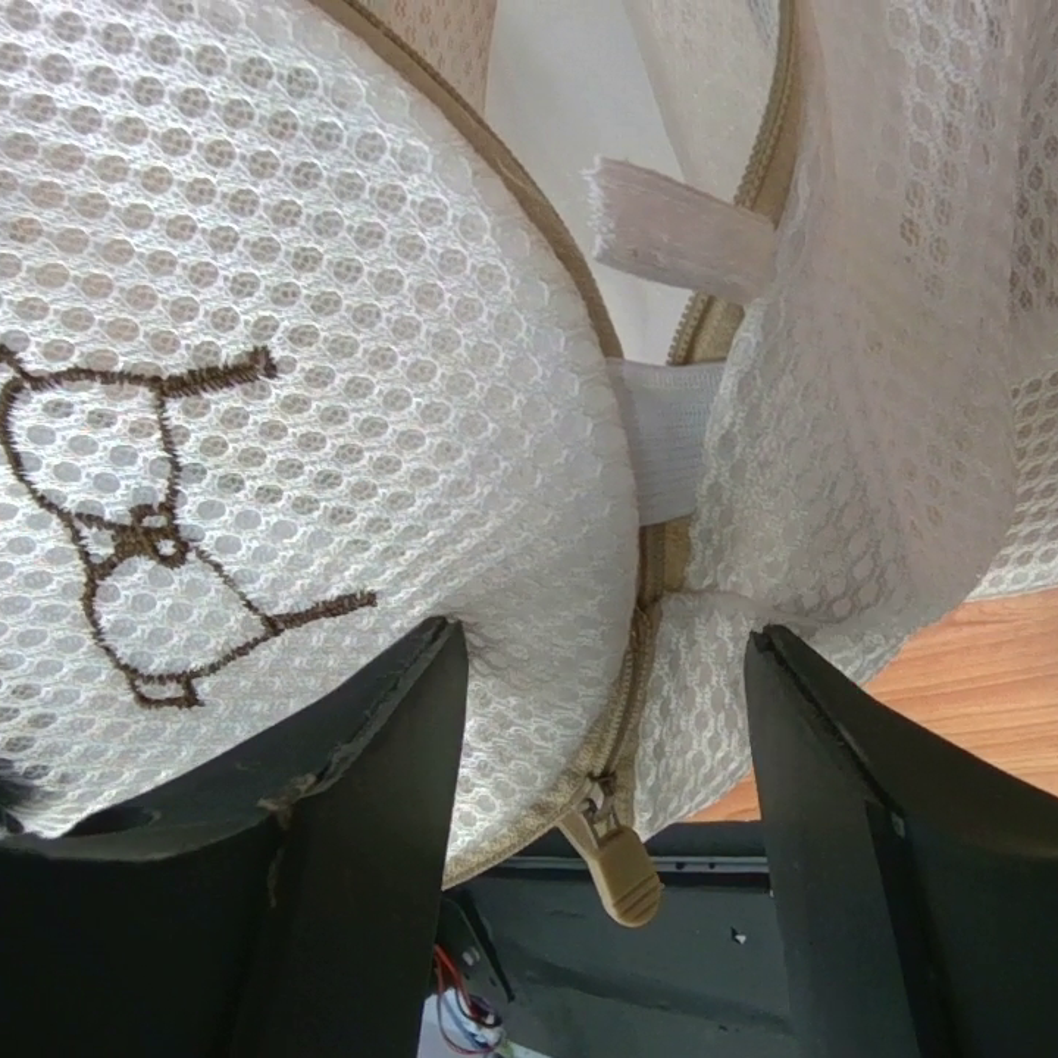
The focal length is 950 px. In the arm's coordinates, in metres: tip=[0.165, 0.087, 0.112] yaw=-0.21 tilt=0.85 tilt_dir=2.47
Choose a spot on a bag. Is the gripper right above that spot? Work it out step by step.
Bag: at (187, 391)
Going straight down, the gripper lands at: (605, 634)
Offset right in the image ~ -0.023 m
Offset up in the image ~ 0.048 m
Image right, in the arm's axes = (cos(yaw), sin(yaw)) = (cos(-0.21), sin(-0.21)) = (0.978, -0.208)
Image up, in the arm's axes = (-sin(yaw), cos(yaw)) = (0.208, 0.978)
Move = offset right * image right + offset up * image up = -0.023 * (0.978, -0.208) + 0.048 * (0.208, 0.978) = (-0.013, 0.052) m
Target = tip + move = (0.165, 0.087) + (-0.013, 0.052) = (0.152, 0.139) m
Distance to move = sqrt((-0.013)**2 + 0.052**2) = 0.054 m
Lined up (within 0.02 m)? 0.054 >= 0.02, so no
